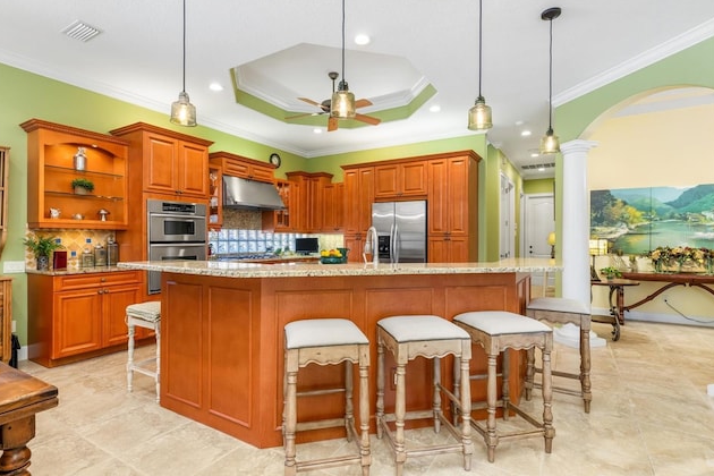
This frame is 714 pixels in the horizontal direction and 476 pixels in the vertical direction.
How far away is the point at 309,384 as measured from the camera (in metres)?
2.30

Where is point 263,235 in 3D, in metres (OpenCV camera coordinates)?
(-1.68, -0.05, 6.71)

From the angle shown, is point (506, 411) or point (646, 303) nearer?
point (506, 411)

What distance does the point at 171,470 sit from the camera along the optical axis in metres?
2.00

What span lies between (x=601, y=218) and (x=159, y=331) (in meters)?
5.98

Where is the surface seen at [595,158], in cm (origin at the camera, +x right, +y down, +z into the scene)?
(365, -122, 571)

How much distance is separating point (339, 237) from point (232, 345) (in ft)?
16.7

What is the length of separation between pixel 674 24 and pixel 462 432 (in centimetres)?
361

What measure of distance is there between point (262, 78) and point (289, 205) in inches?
95.5

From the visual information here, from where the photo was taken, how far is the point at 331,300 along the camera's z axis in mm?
2320

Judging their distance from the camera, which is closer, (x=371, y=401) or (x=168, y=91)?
(x=371, y=401)

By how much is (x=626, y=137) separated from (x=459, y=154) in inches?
97.8

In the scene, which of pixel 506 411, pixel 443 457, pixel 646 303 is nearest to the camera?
pixel 443 457

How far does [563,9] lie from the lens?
9.57 ft

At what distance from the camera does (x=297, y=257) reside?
21.3 feet

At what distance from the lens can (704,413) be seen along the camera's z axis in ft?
8.74

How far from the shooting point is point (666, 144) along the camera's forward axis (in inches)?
206

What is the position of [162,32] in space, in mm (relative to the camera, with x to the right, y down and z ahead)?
(-1694, -1795, 3257)

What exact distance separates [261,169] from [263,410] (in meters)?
4.60

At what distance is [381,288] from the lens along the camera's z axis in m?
2.39

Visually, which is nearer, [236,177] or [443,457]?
[443,457]

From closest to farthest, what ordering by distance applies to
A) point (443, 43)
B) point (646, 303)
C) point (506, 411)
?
point (506, 411) → point (443, 43) → point (646, 303)

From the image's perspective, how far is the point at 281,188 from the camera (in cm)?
677
